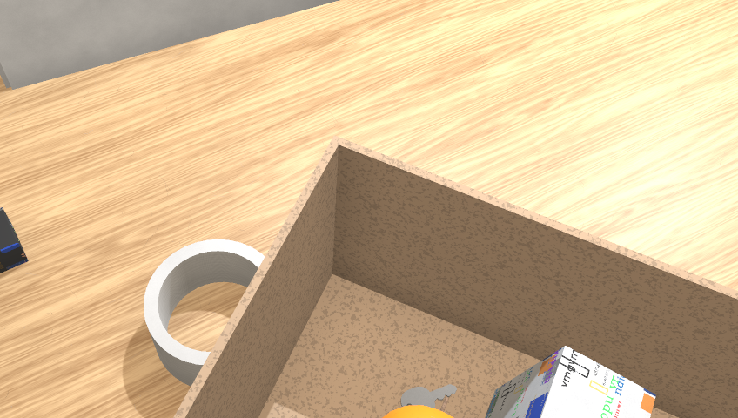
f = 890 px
(1) Does pixel <614, 391> appear deeper in the image than the key @ <426, 395>? (Y/N)
Solution: N
(2) depth from camera for pixel <332, 237>
Answer in cm.
Solution: Approx. 61.5 centimetres
(3) Is it pixel <180, 205> or pixel <458, 231> that's farther from the camera?
Solution: Pixel <180, 205>
